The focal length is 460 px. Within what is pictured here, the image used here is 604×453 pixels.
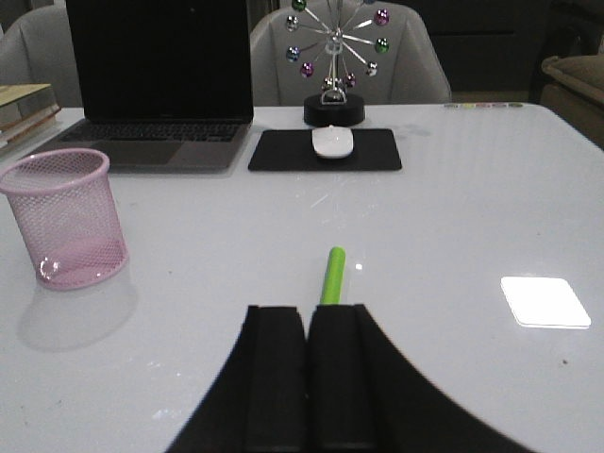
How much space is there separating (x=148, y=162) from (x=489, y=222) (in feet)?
1.437

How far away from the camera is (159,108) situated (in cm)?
80.4

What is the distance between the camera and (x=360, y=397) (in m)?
0.087

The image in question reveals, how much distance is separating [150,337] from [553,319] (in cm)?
31.1

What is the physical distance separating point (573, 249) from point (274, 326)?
426 mm

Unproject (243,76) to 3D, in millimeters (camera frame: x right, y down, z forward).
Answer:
(-92, -230, 774)

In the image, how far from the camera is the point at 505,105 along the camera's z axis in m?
0.834

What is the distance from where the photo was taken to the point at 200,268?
435mm

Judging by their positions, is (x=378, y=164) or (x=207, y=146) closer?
(x=378, y=164)

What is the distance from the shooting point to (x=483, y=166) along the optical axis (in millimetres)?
613

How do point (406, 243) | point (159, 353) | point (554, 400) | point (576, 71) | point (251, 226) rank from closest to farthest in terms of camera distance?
point (554, 400), point (159, 353), point (406, 243), point (251, 226), point (576, 71)

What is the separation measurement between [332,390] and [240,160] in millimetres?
586

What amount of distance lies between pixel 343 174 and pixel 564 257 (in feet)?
0.893

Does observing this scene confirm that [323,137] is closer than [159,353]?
No

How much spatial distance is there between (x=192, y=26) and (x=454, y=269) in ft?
1.891

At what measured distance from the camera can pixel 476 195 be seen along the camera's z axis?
54.2 cm

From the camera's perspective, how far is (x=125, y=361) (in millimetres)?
339

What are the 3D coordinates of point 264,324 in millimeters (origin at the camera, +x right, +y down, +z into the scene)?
(-8, 25, 108)

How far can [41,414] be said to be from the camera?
0.992 ft

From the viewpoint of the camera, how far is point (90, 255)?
1.348 ft

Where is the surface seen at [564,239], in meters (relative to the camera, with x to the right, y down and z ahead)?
(0.259, 0.023, 0.457)

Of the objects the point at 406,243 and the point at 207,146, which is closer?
the point at 406,243

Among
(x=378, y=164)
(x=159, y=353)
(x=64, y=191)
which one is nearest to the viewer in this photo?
(x=159, y=353)
